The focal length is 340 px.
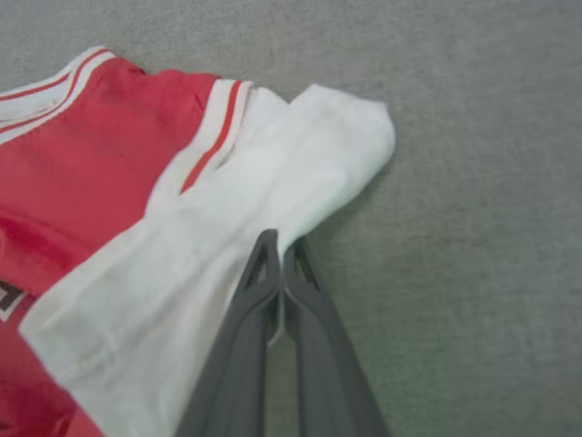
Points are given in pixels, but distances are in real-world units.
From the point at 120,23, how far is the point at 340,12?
12.0 cm

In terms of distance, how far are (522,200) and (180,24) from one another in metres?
0.177

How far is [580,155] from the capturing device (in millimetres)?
128

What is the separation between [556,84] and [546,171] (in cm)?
3.8

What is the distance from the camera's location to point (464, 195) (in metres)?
0.130

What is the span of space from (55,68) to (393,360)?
0.222 meters

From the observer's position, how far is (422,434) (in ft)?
0.382

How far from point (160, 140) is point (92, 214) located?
0.041 m

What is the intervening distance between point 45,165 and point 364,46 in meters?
0.148

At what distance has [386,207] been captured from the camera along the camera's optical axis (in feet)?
0.434

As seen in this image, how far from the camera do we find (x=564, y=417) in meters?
0.111

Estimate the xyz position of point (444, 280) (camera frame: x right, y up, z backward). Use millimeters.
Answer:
(56, -22, -124)

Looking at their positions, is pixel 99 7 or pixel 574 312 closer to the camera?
pixel 574 312

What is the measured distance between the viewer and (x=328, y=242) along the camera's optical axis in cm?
13.3

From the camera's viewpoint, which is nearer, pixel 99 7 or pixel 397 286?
pixel 397 286

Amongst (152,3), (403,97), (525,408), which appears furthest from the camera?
(152,3)

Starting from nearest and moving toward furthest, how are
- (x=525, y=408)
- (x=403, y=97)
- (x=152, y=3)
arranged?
(x=525, y=408), (x=403, y=97), (x=152, y=3)

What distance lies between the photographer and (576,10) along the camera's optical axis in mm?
143

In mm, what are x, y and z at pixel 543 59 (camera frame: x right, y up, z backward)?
(104, 66, -139)

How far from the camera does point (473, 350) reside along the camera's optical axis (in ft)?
0.388

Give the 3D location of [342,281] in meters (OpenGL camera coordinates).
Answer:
(0.019, -0.024, -0.129)

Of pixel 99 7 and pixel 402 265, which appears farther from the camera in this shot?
pixel 99 7

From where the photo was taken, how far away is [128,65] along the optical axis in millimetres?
157
